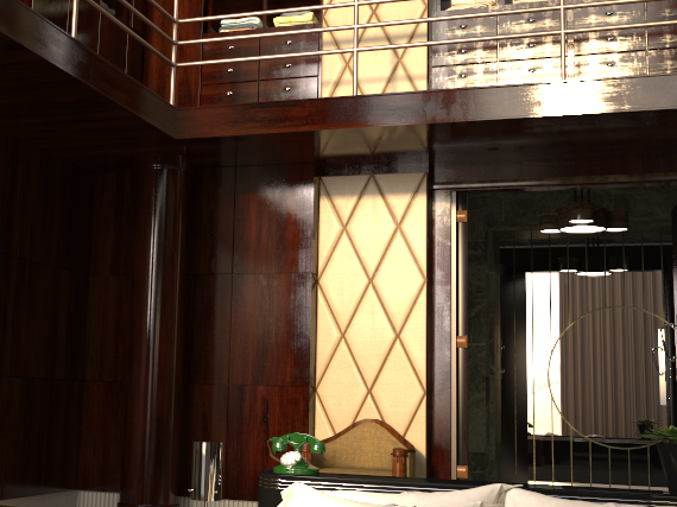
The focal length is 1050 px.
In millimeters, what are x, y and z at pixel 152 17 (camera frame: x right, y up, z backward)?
(-1134, 1445, -6341)

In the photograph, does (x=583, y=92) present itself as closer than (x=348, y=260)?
Yes

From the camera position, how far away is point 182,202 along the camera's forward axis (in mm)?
5645

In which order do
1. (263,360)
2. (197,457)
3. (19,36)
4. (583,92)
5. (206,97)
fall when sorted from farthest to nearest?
(206,97) → (263,360) → (583,92) → (19,36) → (197,457)

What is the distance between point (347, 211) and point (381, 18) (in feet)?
3.64

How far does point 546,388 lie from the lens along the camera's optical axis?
286 inches

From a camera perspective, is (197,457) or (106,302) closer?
(197,457)

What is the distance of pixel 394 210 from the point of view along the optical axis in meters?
5.72

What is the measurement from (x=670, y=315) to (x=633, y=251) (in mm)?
481

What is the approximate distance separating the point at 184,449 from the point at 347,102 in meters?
2.11

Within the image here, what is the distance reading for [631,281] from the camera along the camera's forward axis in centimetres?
723

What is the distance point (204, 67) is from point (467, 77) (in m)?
1.56

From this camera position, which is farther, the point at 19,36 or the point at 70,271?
the point at 70,271

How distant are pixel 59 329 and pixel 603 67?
3.22 m

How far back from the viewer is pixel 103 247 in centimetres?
604

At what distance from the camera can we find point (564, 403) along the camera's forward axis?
7.23m

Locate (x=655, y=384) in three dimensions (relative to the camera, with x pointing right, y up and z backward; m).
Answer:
(2.06, -0.85, -7.10)

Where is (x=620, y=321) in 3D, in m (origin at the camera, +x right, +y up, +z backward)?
(1.87, -0.45, -7.21)

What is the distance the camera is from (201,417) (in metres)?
5.74

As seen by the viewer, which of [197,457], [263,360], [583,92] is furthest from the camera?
[263,360]

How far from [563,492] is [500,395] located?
166 inches

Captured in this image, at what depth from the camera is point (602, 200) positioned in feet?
23.1

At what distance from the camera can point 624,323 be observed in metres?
7.20
